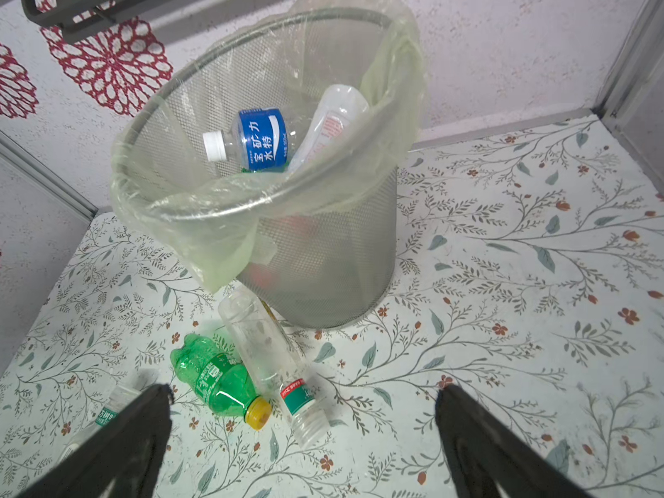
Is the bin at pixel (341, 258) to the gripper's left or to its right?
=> right
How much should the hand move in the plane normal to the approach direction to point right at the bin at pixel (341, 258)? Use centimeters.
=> right 3.6 cm; down 4.2 cm
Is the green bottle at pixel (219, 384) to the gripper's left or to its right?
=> left
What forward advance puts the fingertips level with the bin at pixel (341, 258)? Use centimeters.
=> 16.4 cm
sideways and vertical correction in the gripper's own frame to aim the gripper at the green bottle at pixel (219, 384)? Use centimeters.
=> left 10.5 cm; down 21.6 cm
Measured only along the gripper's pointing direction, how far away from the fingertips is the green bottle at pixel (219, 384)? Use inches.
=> 6.8 in
